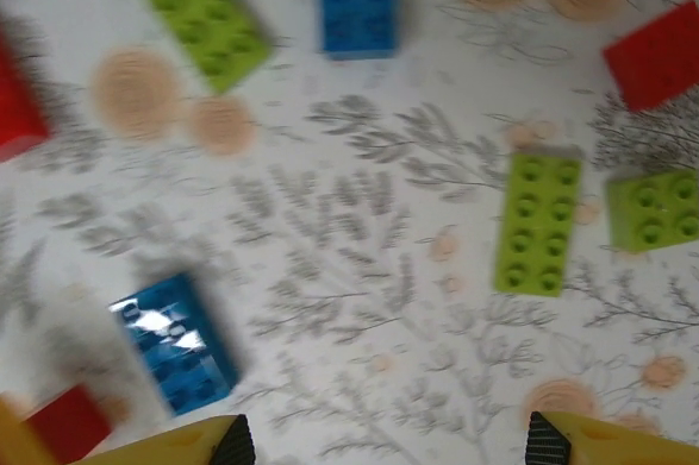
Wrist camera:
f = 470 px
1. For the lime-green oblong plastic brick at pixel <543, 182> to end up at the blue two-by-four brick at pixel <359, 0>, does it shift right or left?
Left
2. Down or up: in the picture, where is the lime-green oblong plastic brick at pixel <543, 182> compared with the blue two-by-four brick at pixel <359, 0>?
Down
